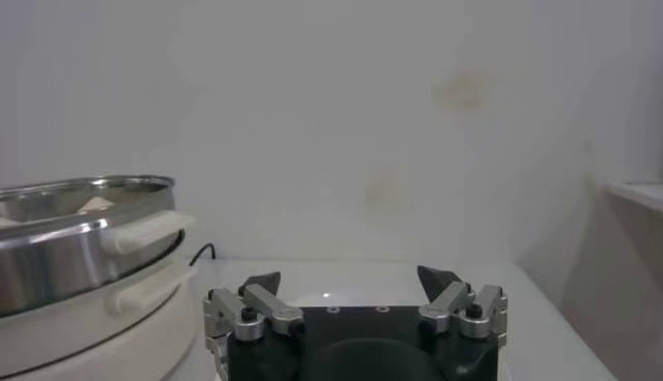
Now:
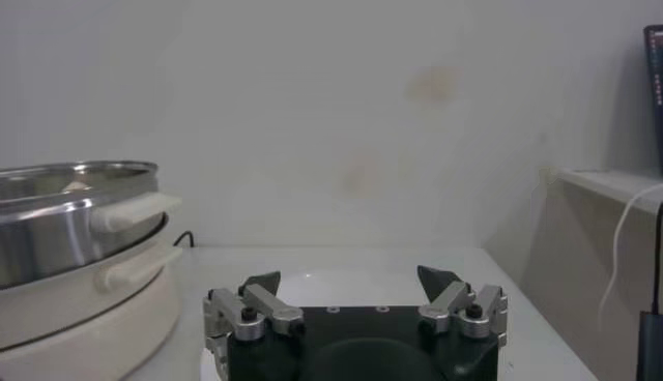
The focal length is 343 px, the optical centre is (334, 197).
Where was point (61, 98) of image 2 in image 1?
[90, 112]
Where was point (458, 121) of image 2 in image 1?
[491, 130]
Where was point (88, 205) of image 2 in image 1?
[104, 225]
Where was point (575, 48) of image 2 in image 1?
[625, 46]
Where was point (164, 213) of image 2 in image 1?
[180, 230]
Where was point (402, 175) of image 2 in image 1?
[430, 187]
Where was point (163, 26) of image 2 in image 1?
[185, 38]
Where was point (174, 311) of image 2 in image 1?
[190, 330]
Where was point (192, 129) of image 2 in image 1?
[213, 141]
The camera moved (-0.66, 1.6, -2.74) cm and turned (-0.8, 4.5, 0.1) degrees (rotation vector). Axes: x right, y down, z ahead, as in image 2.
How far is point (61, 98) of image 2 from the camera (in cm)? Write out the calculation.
In image 1: (90, 112)
Lens distortion: small
Corrected for the turn = (90, 112) rotated by (0.8, -4.5, -0.1) degrees = (46, 102)
Shift in x = 46 − 61 = -15 px
Pixels from centre = 46 − 334 = -288 px
Depth = (focal length × move right − pixels from centre × move ahead) ÷ shift = (343 × (-0.66) − (-288) × (-2.74)) ÷ (-15) = (-226.38 − 789.12) ÷ (-15) = -1015.5 ÷ (-15) = 67.7 cm
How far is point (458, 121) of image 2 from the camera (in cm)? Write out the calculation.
In image 1: (491, 130)
Lens distortion: small
Corrected for the turn = (491, 130) rotated by (0.8, -4.5, -0.1) degrees = (460, 127)
Shift in y = 127 − 121 = 6 px, too small to triangulate
Depth by eye ≈ 64.2 cm
